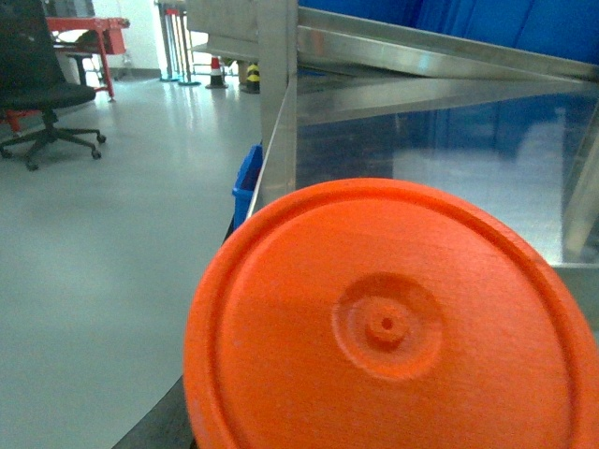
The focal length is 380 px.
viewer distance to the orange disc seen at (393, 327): 7.0 centimetres
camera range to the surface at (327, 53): 61.9 centimetres
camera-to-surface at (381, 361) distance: 6.9 centimetres
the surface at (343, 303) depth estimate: 7.3 centimetres
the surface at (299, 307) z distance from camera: 7.3 centimetres
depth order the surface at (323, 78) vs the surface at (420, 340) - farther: the surface at (323, 78)
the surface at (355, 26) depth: 65.8 centimetres
